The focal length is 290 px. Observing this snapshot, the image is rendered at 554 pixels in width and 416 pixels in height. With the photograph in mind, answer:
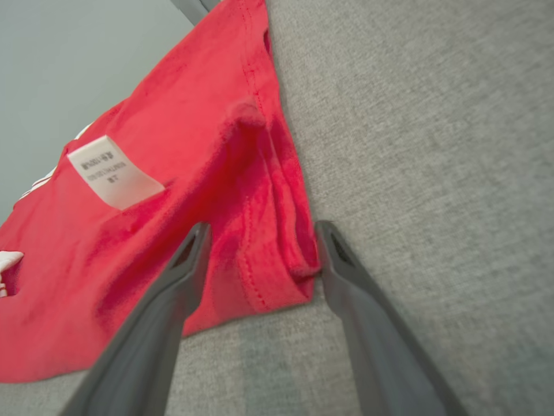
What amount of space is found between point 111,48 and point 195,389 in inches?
25.60

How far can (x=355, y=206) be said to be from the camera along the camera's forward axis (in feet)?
0.310

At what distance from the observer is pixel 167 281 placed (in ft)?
0.248

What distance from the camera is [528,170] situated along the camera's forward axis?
7.5 centimetres

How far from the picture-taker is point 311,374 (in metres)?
0.082

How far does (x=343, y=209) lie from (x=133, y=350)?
0.234 feet

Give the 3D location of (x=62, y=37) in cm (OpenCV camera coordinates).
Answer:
(-40.8, -32.6, 49.8)

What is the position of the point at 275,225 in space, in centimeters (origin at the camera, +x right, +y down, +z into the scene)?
(0.0, 0.6, 9.7)

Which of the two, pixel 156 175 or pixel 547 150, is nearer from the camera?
pixel 547 150

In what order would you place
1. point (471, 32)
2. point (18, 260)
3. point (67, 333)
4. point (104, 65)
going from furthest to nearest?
point (104, 65), point (18, 260), point (67, 333), point (471, 32)

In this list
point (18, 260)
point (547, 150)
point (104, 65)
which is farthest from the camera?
point (104, 65)

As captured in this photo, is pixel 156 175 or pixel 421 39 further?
pixel 156 175

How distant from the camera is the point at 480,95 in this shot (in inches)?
3.46

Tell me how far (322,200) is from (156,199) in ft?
0.250

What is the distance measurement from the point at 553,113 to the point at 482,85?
2.0 cm

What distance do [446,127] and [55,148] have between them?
33.94 inches

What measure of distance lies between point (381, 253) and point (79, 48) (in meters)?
0.686

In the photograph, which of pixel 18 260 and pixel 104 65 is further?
pixel 104 65

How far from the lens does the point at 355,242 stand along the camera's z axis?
90 millimetres

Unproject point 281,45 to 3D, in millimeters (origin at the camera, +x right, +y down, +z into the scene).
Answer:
(3, -89, 156)

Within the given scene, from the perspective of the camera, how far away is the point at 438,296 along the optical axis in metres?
0.074

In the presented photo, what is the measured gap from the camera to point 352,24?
13.1 centimetres

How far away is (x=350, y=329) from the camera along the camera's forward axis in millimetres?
73
